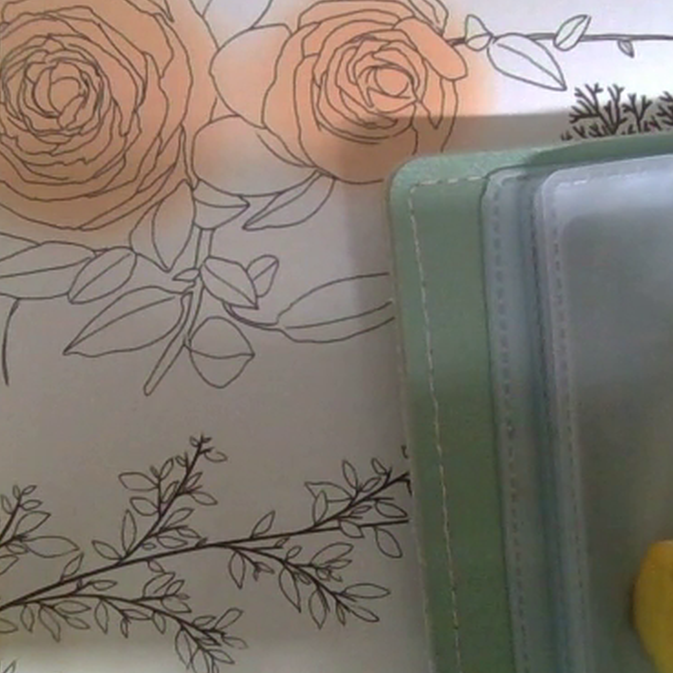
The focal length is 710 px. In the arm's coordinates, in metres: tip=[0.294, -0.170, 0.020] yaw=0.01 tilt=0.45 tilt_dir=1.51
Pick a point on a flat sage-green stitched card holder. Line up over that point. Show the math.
Flat sage-green stitched card holder: pixel (453, 475)
Spot straight below the gripper: (336, 551)
Error right in the picture ≈ 0.015 m
Error up in the picture ≈ 0.013 m
Picture right, in the arm's axes = (cos(yaw), sin(yaw)) = (cos(0.01), sin(0.01)) = (1.000, 0.010)
Picture up, in the arm's axes = (-sin(yaw), cos(yaw)) = (-0.010, 1.000)
Move = error right · picture right + error up · picture up = 0.015 · (1.000, 0.010) + 0.013 · (-0.010, 1.000) = (0.015, 0.013) m
Goal = tip + move = (0.294, -0.170) + (0.015, 0.013) = (0.309, -0.157) m
Length of the move = √(0.015² + 0.013²) = 0.01985 m
Lined up before the move (within 0.02 m)? 0.01985 < 0.02, so yes
